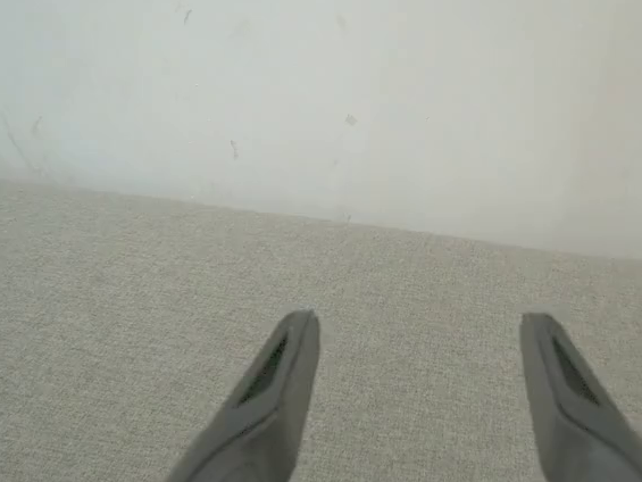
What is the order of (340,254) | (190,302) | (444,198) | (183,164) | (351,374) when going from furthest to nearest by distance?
(183,164)
(444,198)
(340,254)
(190,302)
(351,374)

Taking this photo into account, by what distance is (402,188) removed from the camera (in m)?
0.565

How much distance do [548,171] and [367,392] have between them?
1.064 feet

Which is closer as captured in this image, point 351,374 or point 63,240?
point 351,374

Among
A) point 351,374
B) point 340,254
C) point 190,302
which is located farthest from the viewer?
point 340,254

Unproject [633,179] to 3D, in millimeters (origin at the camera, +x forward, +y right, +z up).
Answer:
(485, 290, 58)

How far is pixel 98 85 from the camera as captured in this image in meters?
0.609

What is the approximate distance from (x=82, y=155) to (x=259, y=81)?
238 mm

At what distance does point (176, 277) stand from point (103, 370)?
8.8cm

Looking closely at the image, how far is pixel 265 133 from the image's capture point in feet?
1.900

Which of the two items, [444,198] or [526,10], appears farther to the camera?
[444,198]

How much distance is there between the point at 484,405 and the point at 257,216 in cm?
26.2

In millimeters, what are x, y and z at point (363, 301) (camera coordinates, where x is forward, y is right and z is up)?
(358, 27, -39)

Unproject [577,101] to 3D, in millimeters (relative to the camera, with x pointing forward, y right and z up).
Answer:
(465, 223, 123)

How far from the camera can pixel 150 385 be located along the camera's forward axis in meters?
0.298

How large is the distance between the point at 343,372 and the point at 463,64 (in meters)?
0.306

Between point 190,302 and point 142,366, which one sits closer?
point 142,366

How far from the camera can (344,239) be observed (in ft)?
1.430

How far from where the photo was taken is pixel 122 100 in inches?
24.01

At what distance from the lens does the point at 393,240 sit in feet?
1.437

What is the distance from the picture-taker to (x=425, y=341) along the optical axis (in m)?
0.322

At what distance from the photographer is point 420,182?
1.824ft

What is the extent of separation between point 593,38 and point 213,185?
40.6 cm
